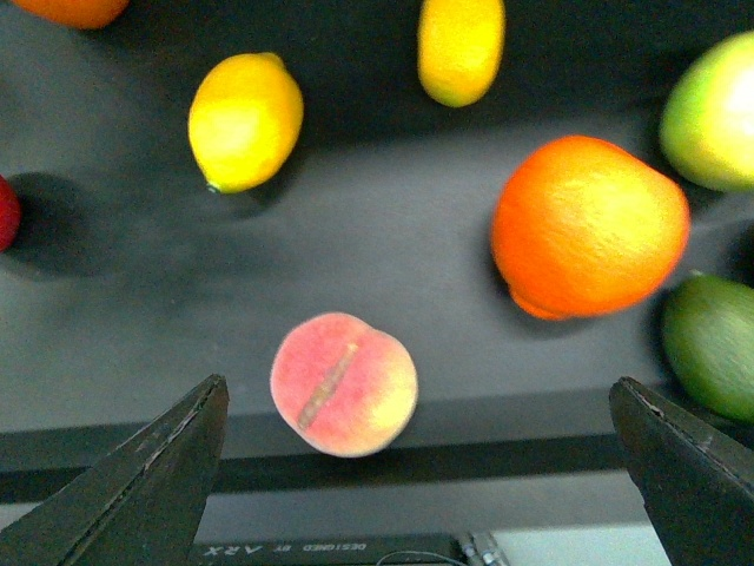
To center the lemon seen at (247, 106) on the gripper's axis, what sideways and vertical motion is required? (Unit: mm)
You'd move 88 millimetres to the left and 23 millimetres up.
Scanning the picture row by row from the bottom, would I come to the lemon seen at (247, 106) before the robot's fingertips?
No.
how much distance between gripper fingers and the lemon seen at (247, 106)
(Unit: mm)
About 246 millimetres from the lemon seen at (247, 106).
